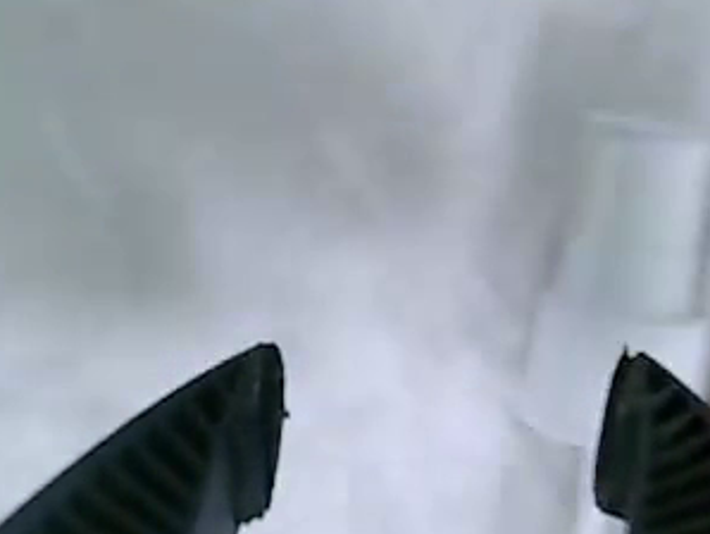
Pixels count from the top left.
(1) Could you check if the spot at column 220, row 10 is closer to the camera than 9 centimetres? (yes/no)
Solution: No.
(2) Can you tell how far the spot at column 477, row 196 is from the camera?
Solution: Around 15.7 centimetres.
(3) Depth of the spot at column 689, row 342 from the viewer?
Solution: Around 16.6 centimetres.
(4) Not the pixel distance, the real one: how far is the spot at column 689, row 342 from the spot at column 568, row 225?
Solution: Around 2.7 centimetres.
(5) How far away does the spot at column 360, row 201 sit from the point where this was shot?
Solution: Around 15.2 centimetres.
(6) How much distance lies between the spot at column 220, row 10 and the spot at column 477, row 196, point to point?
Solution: Around 4.6 centimetres.
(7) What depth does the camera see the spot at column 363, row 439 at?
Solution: Around 16.3 centimetres.
